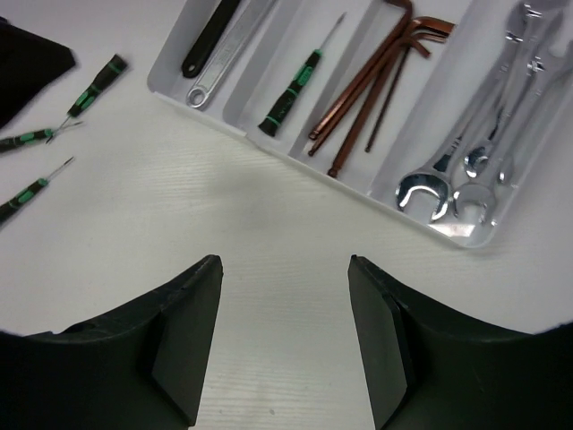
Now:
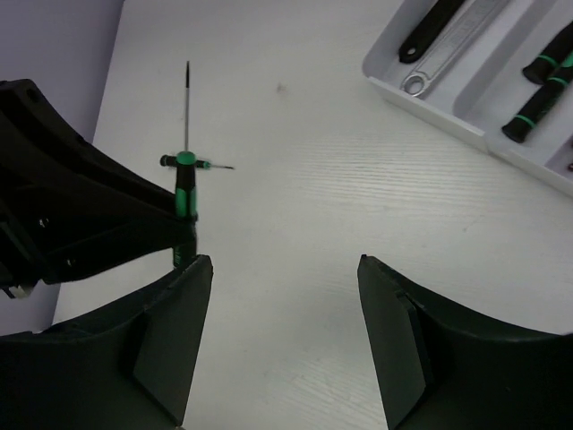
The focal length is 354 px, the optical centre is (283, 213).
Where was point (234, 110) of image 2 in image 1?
[33, 128]
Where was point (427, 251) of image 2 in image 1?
[226, 234]
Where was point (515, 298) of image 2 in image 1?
[290, 257]
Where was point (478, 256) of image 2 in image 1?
[262, 230]
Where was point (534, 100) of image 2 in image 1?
[277, 105]
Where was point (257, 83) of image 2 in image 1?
[54, 99]
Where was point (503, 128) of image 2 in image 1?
[259, 126]
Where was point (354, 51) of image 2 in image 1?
[145, 67]
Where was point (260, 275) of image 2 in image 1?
[87, 288]
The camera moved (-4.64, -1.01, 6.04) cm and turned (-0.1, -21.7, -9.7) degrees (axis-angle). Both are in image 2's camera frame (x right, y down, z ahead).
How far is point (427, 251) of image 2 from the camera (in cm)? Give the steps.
Match in image 1: (226, 234)
Lens distortion: small
Without the rotation = (226, 234) rotated by (0.1, 21.7, 9.7) degrees = (358, 235)
Parallax in x = 358 - 427 = -69 px
Pixels from centre = 358 - 283 = 75 px
Depth = (focal length * move right - pixels from centre * move ahead) / parallax = (354 * (-4.64) - 75 * 6.04) / (-69) = (-1642.56 - 453) / (-69) = -2095.56 / (-69) = 30.4 cm
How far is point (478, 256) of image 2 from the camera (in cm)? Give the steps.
Match in image 1: (262, 230)
Lens distortion: small
Without the rotation = (262, 230) rotated by (0.1, 21.7, 9.7) degrees = (397, 238)
Parallax in x = 397 - 478 = -81 px
Pixels from centre = 397 - 283 = 114 px
Depth = (focal length * move right - pixels from centre * move ahead) / parallax = (354 * (-4.64) - 114 * 6.04) / (-81) = (-1642.56 - 688.56) / (-81) = -2331.12 / (-81) = 28.8 cm
